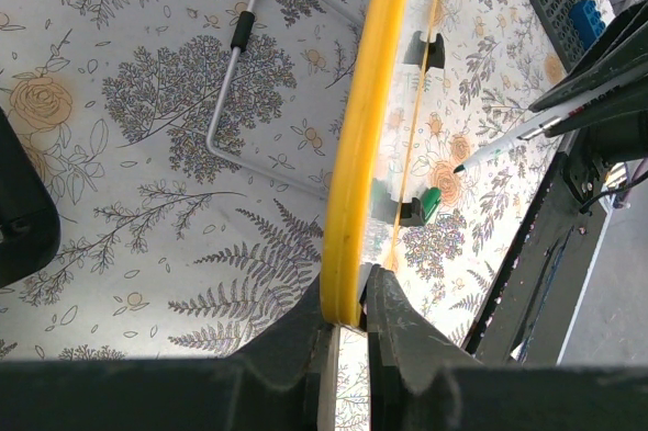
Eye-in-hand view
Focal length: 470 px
Question: Operator question: is the marker located at <555, 114> on the right of the gripper?
Answer: Yes.

Question: Tell me the along-axis distance from the gripper's tips to the marker located at <555, 114>.
Answer: Around 127mm.

